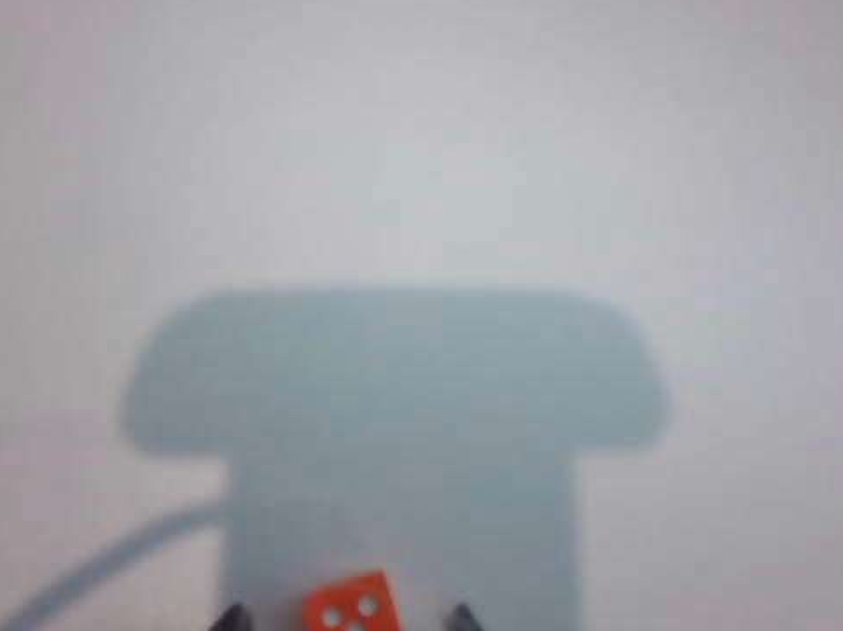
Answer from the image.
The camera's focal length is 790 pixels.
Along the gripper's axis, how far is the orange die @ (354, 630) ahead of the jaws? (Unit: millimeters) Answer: Around 6 mm to go.
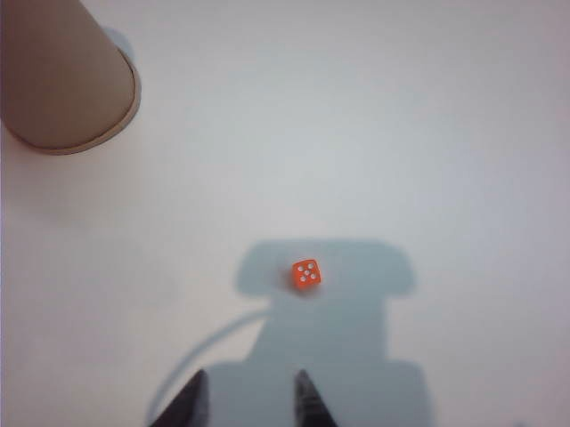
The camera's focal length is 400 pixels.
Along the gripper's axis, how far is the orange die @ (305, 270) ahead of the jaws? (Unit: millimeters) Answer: Around 87 mm to go.
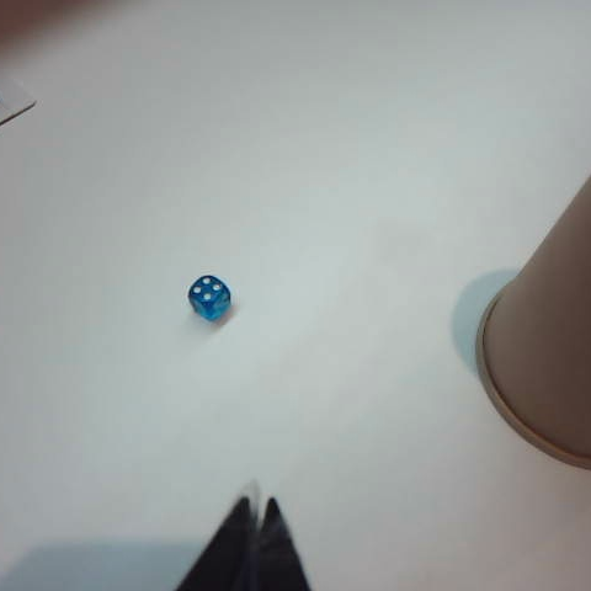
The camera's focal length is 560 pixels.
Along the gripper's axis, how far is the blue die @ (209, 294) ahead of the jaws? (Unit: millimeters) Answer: Around 110 mm to go.
